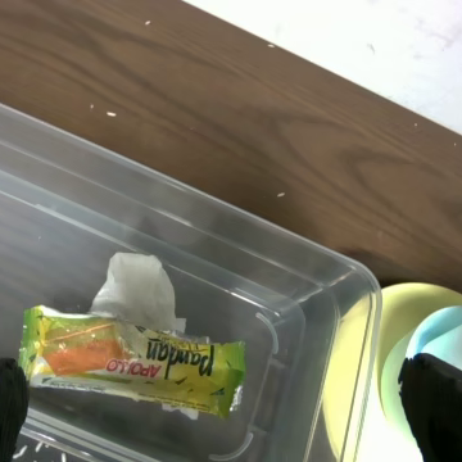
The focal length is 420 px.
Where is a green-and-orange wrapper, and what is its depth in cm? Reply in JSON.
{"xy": [86, 352], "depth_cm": 24.2}
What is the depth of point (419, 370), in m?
0.089
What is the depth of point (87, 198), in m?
0.283
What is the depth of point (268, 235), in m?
0.238
